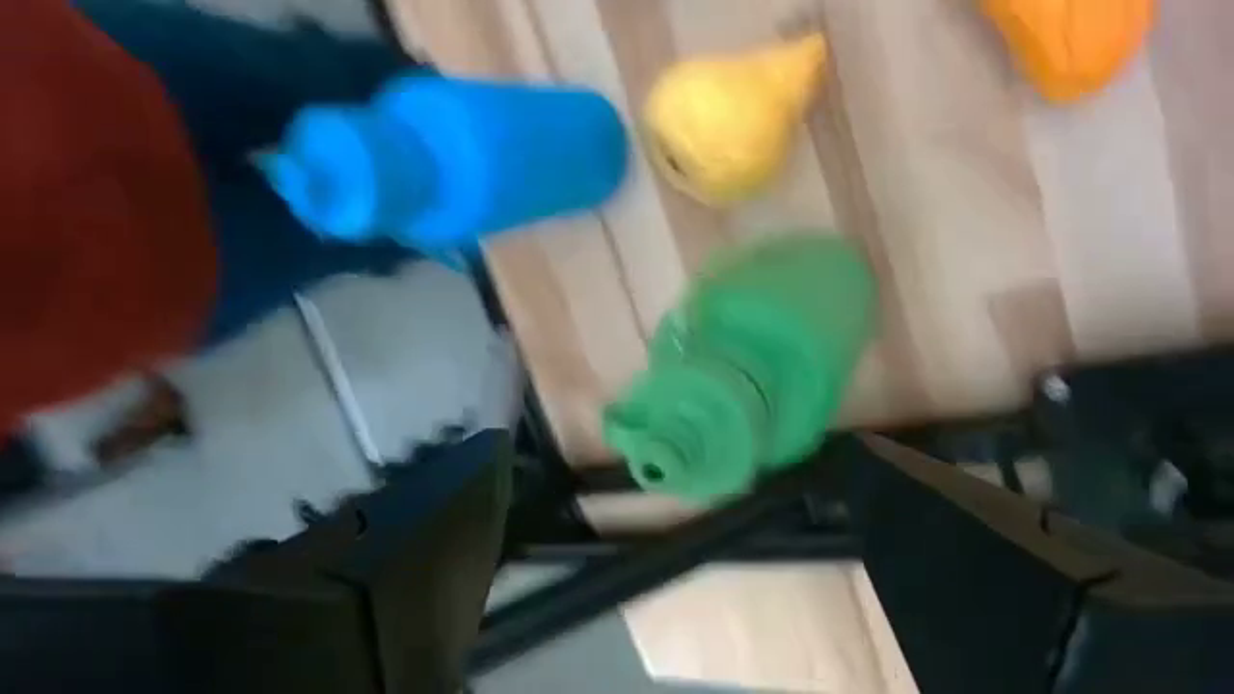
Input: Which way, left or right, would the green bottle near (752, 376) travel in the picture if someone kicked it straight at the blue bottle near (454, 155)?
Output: left
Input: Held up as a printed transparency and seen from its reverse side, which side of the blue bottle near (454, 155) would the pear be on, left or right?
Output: left
